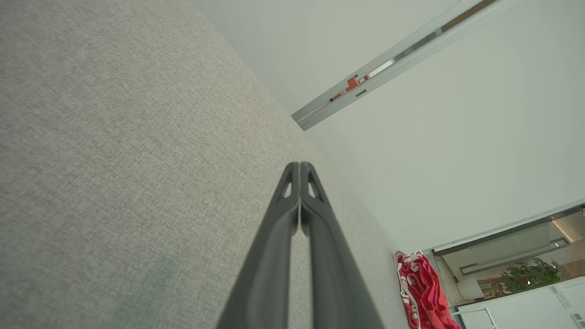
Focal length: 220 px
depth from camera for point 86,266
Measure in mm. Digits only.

115

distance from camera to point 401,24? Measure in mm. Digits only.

598

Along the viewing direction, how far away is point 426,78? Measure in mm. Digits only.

669

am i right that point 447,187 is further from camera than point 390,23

yep

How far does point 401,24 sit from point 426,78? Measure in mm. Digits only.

178

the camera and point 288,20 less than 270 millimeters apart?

nope

